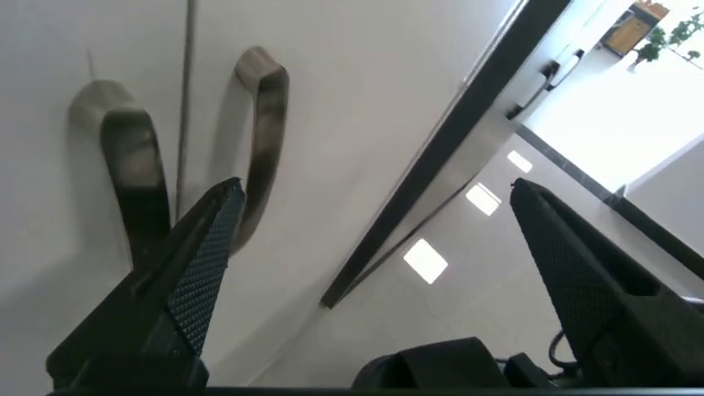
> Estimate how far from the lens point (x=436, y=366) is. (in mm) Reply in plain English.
Close to 257 mm.
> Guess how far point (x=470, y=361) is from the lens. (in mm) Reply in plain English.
Roughly 264 mm.
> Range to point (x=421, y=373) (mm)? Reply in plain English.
About 249 mm.
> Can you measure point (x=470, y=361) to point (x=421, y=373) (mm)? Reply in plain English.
41 mm or so.
